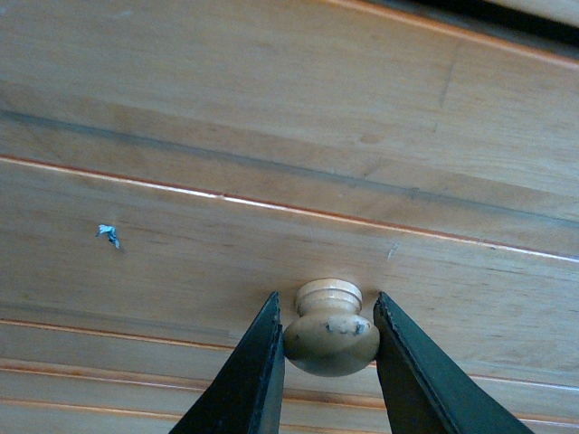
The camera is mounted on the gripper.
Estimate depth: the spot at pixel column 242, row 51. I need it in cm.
Close to 5.8 cm.

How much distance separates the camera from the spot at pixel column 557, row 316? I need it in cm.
10.9 cm from the camera.

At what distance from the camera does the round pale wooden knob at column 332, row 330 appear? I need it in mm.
The camera is 83 mm from the round pale wooden knob at column 332, row 330.

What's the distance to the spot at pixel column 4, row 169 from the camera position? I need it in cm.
That's 7.3 cm.

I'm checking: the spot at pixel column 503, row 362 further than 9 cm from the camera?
yep

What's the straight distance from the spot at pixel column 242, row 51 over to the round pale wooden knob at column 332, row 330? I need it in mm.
It comes to 61 mm.

